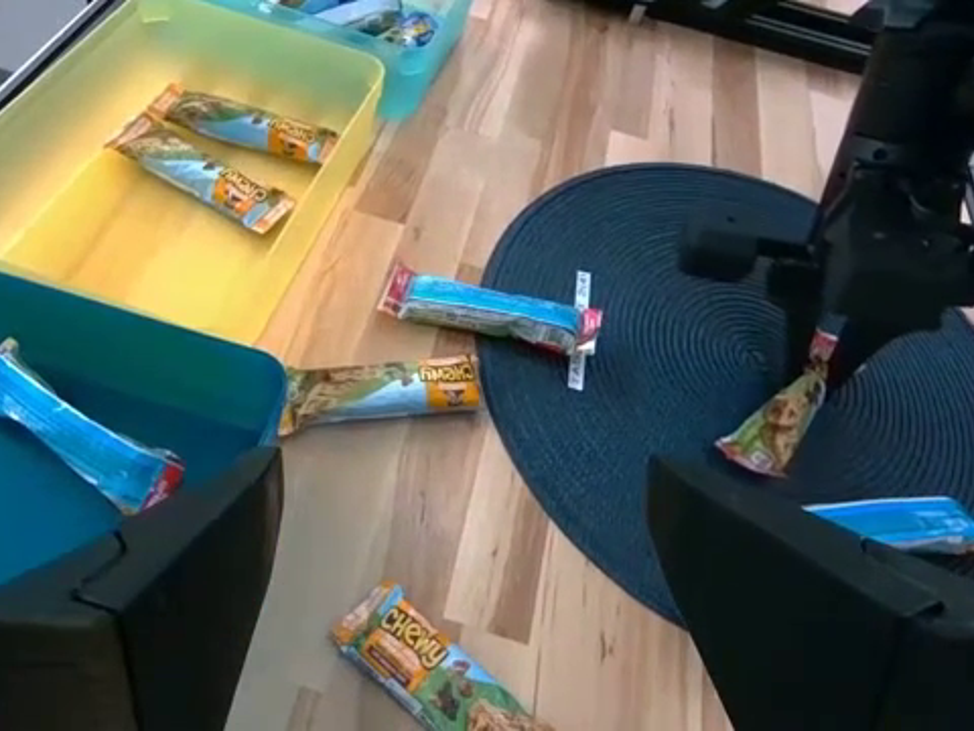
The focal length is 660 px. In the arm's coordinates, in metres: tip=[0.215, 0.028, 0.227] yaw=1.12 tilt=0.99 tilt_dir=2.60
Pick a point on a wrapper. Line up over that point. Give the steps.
Wrapper: at (136, 474)
Spot straight below the gripper: (377, 720)
Error right in the picture ≈ -0.125 m
Error up in the picture ≈ 0.104 m
Picture right, in the arm's axes = (cos(yaw), sin(yaw)) = (cos(1.12), sin(1.12)) = (0.436, 0.900)
Picture up, in the arm's axes = (-sin(yaw), cos(yaw)) = (-0.900, 0.436)
Move = error right × picture right + error up × picture up = -0.125 × (0.436, 0.900) + 0.104 × (-0.900, 0.436) = (-0.148, -0.067) m
Target = tip + move = (0.215, 0.028) + (-0.148, -0.067) = (0.067, -0.039) m
Length of the move = √((-0.148)² + (-0.067)²) = 0.162 m
Lined up before the move (within 0.02 m)? 0.162 ≥ 0.02, so no
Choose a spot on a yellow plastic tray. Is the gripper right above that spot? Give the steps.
Yellow plastic tray: at (37, 204)
Spot straight below the gripper: (377, 720)
Error right in the picture ≈ -0.234 m
Error up in the picture ≈ 0.290 m
Picture right, in the arm's axes = (cos(yaw), sin(yaw)) = (cos(1.12), sin(1.12)) = (0.436, 0.900)
Picture up, in the arm's axes = (-sin(yaw), cos(yaw)) = (-0.900, 0.436)
Move = error right × picture right + error up × picture up = -0.234 × (0.436, 0.900) + 0.290 × (-0.900, 0.436) = (-0.363, -0.084) m
Target = tip + move = (0.215, 0.028) + (-0.363, -0.084) = (-0.148, -0.056) m
Length of the move = √((-0.363)² + (-0.084)²) = 0.373 m
Lined up (within 0.02 m)? 0.373 ≥ 0.02, so no
